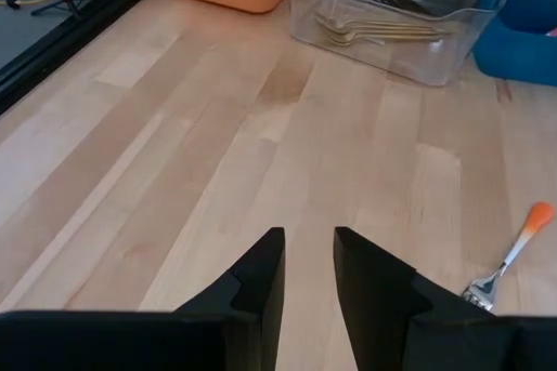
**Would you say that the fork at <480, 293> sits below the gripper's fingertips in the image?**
yes

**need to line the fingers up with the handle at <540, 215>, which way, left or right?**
right

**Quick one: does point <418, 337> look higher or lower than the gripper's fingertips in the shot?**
lower

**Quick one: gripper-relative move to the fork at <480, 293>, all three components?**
right 15.4 centimeters, then down 12.6 centimeters, then forward 13.5 centimeters

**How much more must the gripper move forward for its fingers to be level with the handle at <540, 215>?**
20.2 centimeters

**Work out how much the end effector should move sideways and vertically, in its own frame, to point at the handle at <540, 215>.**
right 24.1 centimeters, then down 8.9 centimeters

